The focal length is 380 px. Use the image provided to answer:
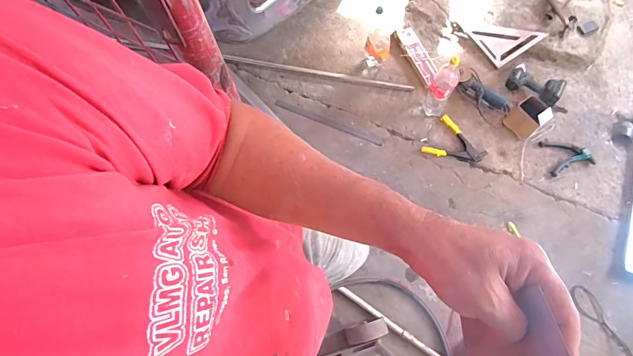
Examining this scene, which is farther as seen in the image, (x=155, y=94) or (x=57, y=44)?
(x=155, y=94)

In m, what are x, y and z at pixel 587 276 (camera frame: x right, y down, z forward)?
(1.140, 0.413, 1.491)

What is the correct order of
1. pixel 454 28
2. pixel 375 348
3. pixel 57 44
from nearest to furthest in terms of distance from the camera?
pixel 57 44 → pixel 375 348 → pixel 454 28

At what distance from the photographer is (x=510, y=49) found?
6.045ft

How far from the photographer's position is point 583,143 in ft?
5.523

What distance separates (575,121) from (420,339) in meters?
1.272

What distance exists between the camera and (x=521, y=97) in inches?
68.63

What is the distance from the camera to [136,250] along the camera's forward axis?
20.0 cm

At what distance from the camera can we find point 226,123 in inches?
13.12

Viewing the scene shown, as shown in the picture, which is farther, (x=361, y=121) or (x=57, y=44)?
(x=361, y=121)

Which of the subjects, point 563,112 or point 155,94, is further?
point 563,112

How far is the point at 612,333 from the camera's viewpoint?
143.6 cm

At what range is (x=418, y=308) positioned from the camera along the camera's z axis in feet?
4.742

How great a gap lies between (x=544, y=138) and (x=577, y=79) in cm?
42.9

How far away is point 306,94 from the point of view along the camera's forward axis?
1.706 m

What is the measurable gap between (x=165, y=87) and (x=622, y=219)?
2.015 m

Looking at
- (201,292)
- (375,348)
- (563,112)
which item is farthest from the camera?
(563,112)

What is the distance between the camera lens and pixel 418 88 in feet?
5.672

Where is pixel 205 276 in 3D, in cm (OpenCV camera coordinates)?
(-7.0, 6.3, 25.1)

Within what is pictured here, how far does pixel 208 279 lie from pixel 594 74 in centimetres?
224.3

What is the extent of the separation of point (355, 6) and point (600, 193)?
4.867ft

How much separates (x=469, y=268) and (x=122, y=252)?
0.214 metres

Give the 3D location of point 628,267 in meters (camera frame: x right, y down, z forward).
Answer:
(1.323, 0.381, 1.487)
